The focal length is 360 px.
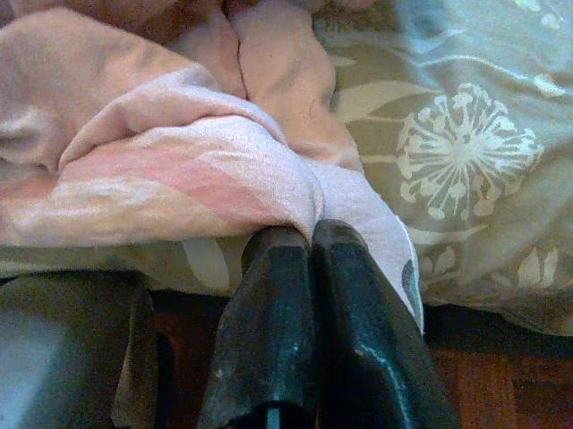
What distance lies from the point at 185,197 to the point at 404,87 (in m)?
0.169

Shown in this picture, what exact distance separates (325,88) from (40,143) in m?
0.130

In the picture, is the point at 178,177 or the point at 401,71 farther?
the point at 401,71

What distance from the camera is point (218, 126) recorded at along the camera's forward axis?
10.0cm

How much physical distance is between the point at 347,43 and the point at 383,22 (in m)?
0.032

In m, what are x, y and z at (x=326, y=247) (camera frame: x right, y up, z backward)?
(0.009, -0.007, -0.074)

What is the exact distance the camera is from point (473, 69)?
8.84 inches

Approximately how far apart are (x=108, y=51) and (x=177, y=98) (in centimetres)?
4.2

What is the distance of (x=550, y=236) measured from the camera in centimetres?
23.2

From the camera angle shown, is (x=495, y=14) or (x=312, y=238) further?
(x=495, y=14)

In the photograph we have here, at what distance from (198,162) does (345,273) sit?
0.169 ft

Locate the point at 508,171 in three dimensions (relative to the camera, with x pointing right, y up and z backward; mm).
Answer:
(139, 26, -218)

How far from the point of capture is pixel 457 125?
0.701 feet

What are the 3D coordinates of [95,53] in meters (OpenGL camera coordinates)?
(-0.066, 0.056, -0.124)

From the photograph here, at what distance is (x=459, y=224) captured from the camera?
0.710 feet

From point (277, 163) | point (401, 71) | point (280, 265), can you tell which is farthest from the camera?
point (401, 71)

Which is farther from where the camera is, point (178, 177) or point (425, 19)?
point (425, 19)

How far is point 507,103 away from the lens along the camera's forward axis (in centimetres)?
22.3

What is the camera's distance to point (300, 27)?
7.45 inches

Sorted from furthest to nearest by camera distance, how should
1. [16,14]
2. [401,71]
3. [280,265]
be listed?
[401,71] → [16,14] → [280,265]

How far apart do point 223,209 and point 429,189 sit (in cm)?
15.7

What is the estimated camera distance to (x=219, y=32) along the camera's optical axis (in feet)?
0.592

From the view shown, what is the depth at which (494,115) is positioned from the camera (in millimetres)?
219
